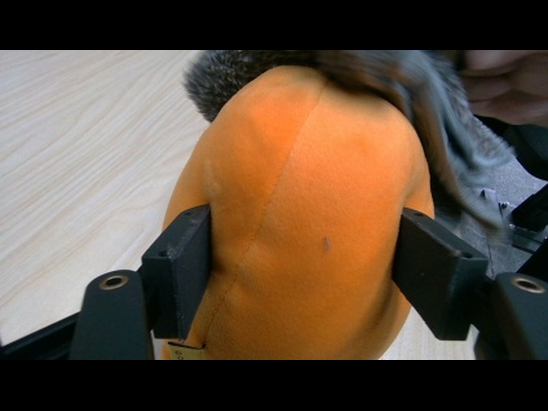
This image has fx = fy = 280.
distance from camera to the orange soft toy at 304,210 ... 7.5 centimetres.
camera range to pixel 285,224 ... 7.6 centimetres.
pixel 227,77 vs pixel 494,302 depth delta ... 6.9 centimetres.
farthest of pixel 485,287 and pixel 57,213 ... Pixel 57,213.
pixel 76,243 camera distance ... 18.5 centimetres.
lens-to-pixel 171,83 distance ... 32.9 centimetres.
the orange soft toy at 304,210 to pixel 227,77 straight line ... 8.6 centimetres.
